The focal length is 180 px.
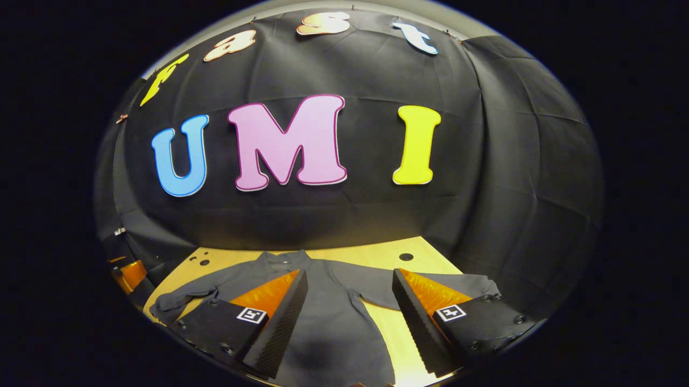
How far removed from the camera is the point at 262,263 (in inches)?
22.72

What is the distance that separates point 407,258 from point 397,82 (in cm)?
72.6

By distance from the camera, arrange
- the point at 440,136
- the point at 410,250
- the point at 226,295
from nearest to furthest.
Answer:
1. the point at 226,295
2. the point at 440,136
3. the point at 410,250

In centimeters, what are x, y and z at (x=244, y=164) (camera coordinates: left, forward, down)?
(31.7, 46.3, -12.1)

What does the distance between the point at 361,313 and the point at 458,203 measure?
2.279ft

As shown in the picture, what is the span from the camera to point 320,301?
0.408 m

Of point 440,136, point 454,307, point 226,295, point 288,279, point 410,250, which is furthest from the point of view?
point 410,250

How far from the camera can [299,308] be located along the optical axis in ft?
0.338

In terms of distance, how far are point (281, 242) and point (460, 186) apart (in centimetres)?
82.6

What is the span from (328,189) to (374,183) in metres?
0.159

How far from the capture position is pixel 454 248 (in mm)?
846

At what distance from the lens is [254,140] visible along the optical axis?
17.39 inches

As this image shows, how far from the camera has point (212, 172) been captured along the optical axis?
44.5cm

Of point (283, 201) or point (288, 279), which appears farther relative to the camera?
point (283, 201)

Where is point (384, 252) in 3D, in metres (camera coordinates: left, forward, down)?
(-0.156, 0.644, 0.247)

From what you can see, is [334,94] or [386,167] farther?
[386,167]

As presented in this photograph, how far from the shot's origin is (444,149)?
0.575 metres

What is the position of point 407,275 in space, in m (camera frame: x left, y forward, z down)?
(-0.051, 0.121, 0.072)

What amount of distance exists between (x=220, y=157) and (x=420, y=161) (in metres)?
0.691

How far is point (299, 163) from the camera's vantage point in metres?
0.503

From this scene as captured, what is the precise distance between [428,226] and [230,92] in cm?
100.6

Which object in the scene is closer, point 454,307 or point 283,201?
point 454,307

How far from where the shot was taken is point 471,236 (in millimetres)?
708
